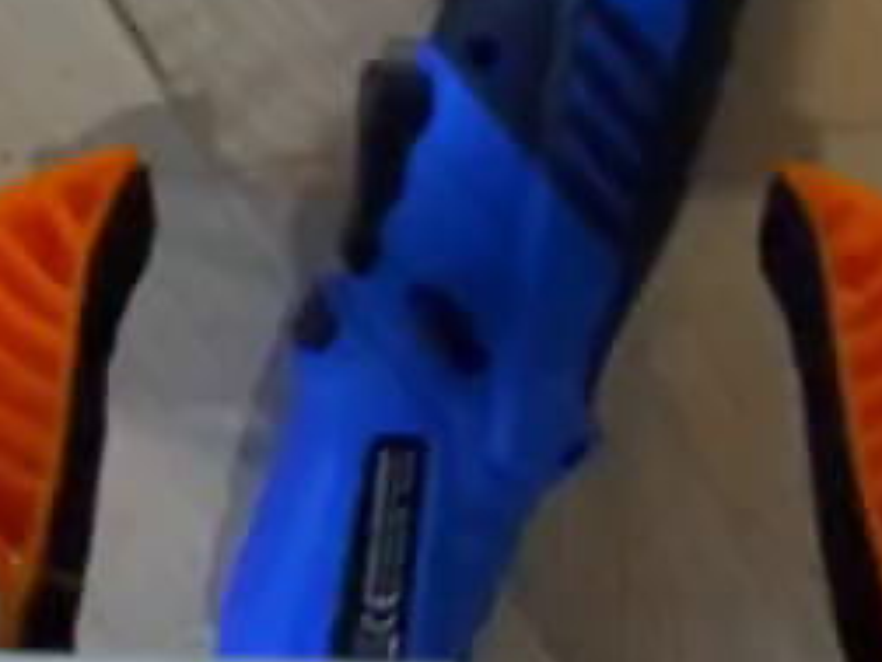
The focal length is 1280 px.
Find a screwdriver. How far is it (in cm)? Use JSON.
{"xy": [509, 250], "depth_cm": 19.5}
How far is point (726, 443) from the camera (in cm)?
25.0
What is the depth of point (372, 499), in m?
0.206
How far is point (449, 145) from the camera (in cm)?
19.4
